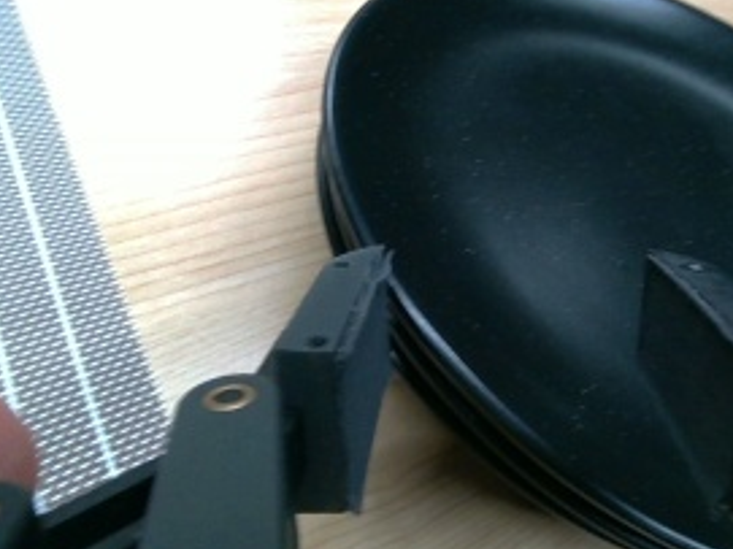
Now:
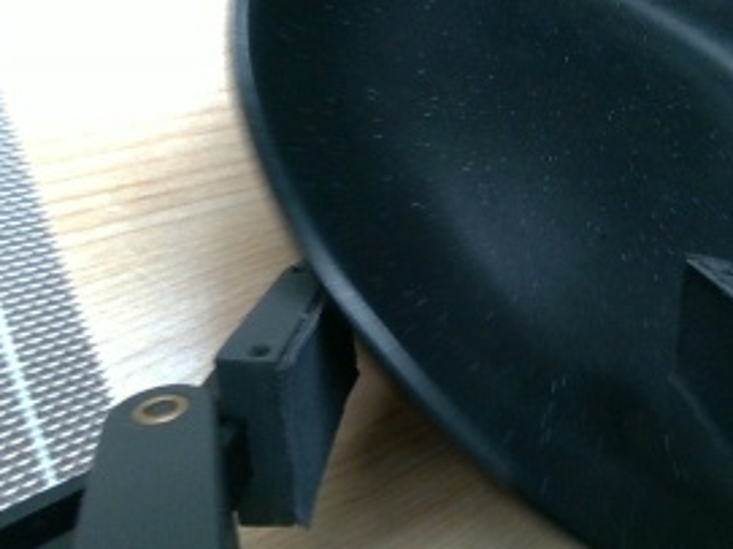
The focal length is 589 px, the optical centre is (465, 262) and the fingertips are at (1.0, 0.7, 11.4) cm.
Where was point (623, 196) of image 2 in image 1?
[643, 232]
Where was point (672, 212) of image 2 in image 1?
[687, 243]
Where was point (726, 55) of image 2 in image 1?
out of view
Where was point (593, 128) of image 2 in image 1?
[616, 174]
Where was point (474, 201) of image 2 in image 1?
[515, 244]
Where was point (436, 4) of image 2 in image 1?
[477, 79]
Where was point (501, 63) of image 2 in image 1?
[533, 125]
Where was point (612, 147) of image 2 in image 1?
[633, 190]
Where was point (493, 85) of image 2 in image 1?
[527, 144]
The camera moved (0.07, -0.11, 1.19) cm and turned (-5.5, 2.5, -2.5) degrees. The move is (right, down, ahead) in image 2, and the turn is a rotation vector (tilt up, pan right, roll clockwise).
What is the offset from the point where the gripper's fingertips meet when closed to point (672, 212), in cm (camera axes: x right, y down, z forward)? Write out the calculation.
Match in image 1: (687, 243)
Lens distortion: too large to triangulate
Depth ≈ 16.8 cm
Right of the camera = (x − centre x) × depth ÷ focal length = (672 − 465) × 16.8 ÷ 589 = 5.9 cm
Down from the camera = (y − centre y) × depth ÷ focal length = (212 − 262) × 16.8 ÷ 589 = -1.4 cm
From the fingertips = (right, down, depth) − fingertips = (5.9, -1.4, 16.8) − (1.0, 0.7, 11.4) = (4.9, -2.1, 5.4) cm
Is that point where the fingertips would close? no
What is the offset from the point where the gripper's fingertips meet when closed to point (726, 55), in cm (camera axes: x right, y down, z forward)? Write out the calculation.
Match in image 1: out of view, so can't triangulate
Depth ≈ 20.6 cm
Right of the camera = (x − centre x) × depth ÷ focal length = (726 − 465) × 20.6 ÷ 589 = 9.1 cm
Down from the camera = (y − centre y) × depth ÷ focal length = (55 − 262) × 20.6 ÷ 589 = -7.2 cm
From the fingertips = (right, down, depth) − fingertips = (9.1, -7.2, 20.6) − (1.0, 0.7, 11.4) = (8.1, -7.9, 9.2) cm
Is that point where the fingertips would close? no
